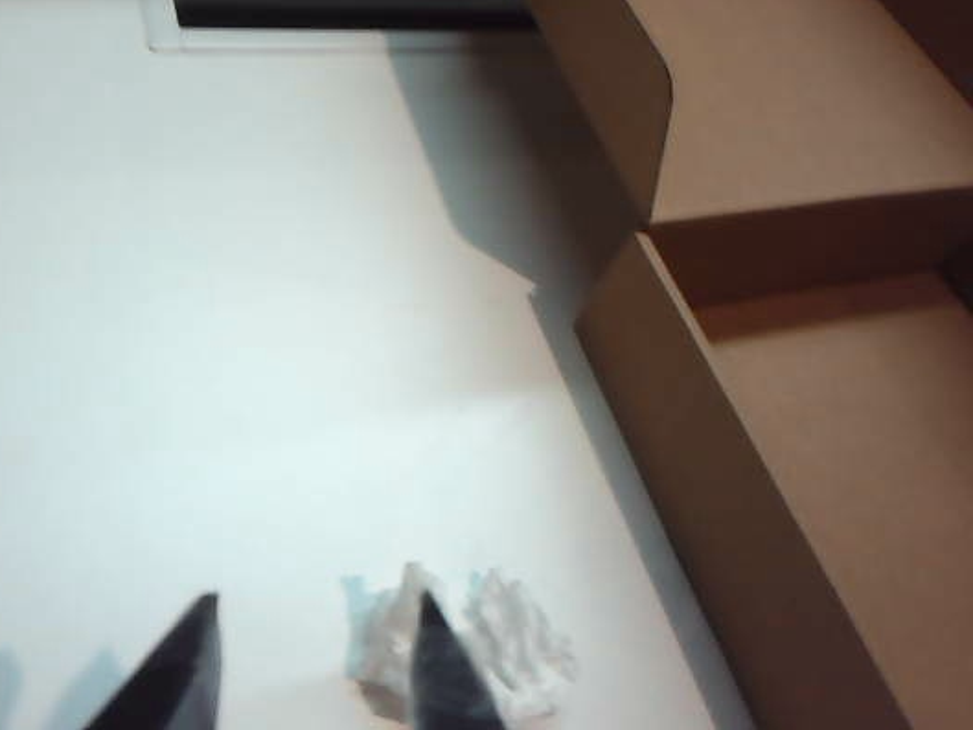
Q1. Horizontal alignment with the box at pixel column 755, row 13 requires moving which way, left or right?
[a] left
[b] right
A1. b

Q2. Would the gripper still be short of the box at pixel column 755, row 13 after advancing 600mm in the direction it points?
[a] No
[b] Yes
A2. a

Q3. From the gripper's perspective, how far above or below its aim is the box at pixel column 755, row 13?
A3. Up: 7mm.

